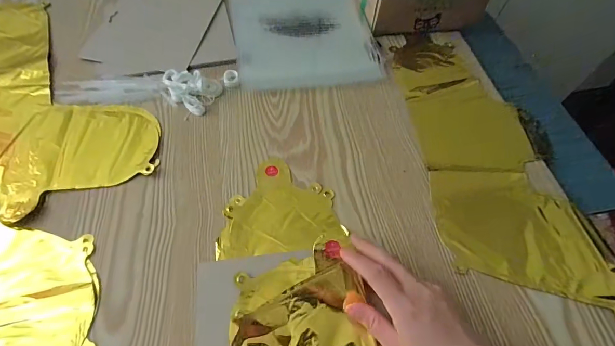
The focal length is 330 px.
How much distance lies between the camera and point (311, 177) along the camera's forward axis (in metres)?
0.39

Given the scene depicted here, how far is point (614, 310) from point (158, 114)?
1.798 ft

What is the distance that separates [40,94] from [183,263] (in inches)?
12.81

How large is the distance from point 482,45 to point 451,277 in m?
0.40

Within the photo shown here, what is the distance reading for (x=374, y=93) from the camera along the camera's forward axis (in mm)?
468

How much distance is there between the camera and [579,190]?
450mm

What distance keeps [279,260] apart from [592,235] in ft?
1.16

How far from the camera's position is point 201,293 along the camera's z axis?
12.38 inches

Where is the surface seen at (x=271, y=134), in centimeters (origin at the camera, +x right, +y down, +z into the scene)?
(-4.8, -5.0, 42.4)

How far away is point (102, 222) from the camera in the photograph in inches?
13.73

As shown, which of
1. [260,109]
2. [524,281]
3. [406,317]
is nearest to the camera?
[406,317]

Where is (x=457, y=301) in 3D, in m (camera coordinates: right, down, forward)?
(0.147, 0.126, 0.328)

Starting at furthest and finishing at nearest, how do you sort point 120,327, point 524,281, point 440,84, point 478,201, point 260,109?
1. point 440,84
2. point 260,109
3. point 478,201
4. point 524,281
5. point 120,327

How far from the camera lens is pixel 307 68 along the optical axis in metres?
0.49

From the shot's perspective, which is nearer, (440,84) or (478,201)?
(478,201)

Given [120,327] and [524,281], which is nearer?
[120,327]

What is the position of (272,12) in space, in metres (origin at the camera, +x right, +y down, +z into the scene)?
(-0.059, -0.266, 0.540)

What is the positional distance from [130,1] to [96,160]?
32.8 cm

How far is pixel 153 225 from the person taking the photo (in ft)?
1.16

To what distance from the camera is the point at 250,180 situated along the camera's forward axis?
0.39m

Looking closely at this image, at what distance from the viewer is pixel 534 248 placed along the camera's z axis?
0.36 metres

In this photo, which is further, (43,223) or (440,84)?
(440,84)

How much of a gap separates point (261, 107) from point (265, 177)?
11.2cm
